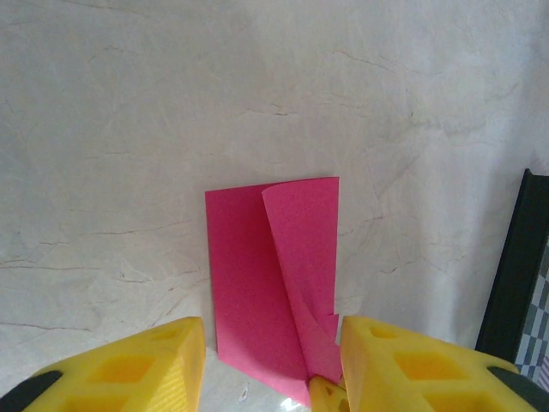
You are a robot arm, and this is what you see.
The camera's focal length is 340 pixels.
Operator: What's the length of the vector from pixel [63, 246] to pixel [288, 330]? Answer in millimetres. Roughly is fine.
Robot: 142 mm.
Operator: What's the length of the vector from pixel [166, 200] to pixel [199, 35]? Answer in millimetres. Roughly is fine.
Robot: 78 mm.
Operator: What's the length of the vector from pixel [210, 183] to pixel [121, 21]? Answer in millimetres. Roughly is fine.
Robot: 78 mm.
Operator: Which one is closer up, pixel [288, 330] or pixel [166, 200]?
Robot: Pixel [166, 200].
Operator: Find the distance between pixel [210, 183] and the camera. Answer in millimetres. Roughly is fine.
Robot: 170 mm.
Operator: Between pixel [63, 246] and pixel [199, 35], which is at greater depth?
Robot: Pixel [199, 35].
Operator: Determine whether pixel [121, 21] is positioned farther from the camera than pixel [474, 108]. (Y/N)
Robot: N.
